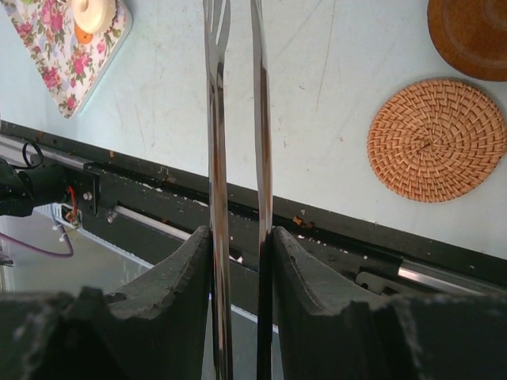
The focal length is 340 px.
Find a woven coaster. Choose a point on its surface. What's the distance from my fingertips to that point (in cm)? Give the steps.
Where the fingertips would meet: pixel (240, 231), depth ≈ 14.9 cm
Woven coaster: pixel (436, 139), depth ≈ 27.2 cm
Ahead = object depth - fingertip depth = 27.2 - 14.9 = 12.3 cm
Right of the fingertips ≈ 15.7 cm
Down from the fingertips ≈ -5.9 cm
Straight-line distance = sqrt(ahead^2 + right^2 + down^2) = sqrt(12.3^2 + 15.7^2 + (-5.9)^2) = 20.8 cm
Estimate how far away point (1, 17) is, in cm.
61.0
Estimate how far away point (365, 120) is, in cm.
30.4
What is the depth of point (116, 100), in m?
0.483
